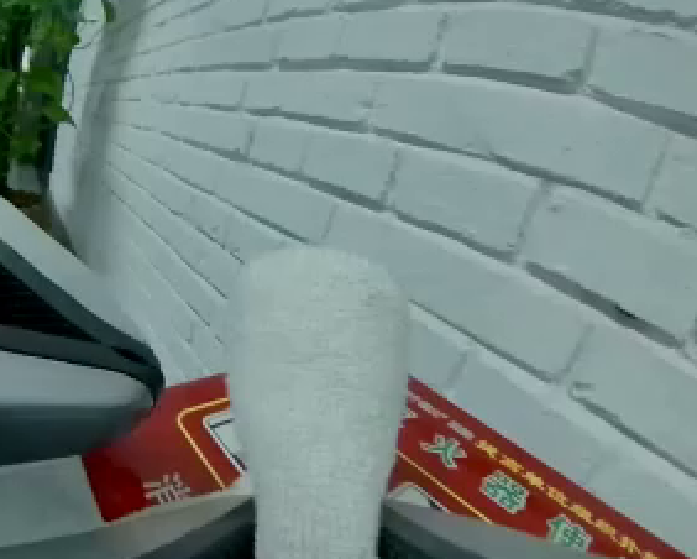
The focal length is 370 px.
- the white terry cloth range from camera: 8.5 cm
- pixel column 413, row 374 minus pixel column 347, row 342 depth: 20.9 cm
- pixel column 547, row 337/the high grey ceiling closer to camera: high grey ceiling not found
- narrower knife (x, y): no narrower knife in view
